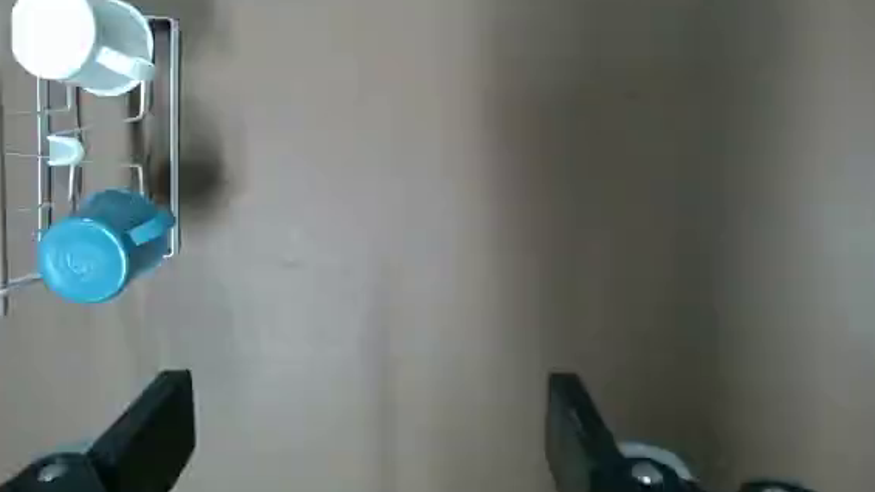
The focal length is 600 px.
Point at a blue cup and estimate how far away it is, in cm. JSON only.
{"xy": [115, 240], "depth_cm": 42.2}
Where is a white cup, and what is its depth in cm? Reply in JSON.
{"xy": [87, 41], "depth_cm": 40.9}
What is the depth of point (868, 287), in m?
0.584
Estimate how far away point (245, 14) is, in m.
0.568
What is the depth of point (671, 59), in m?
0.567
